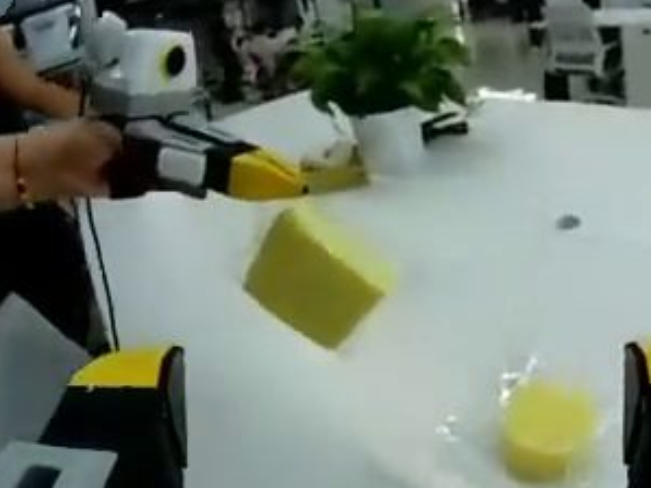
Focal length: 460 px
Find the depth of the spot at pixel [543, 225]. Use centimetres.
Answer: 61 centimetres
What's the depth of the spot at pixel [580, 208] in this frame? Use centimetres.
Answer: 62 centimetres
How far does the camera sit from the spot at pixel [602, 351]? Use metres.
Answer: 0.38 metres
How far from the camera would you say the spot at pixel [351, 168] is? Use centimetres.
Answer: 89 centimetres
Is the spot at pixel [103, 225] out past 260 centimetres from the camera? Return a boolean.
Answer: False
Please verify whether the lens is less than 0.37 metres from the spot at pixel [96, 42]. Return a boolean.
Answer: True
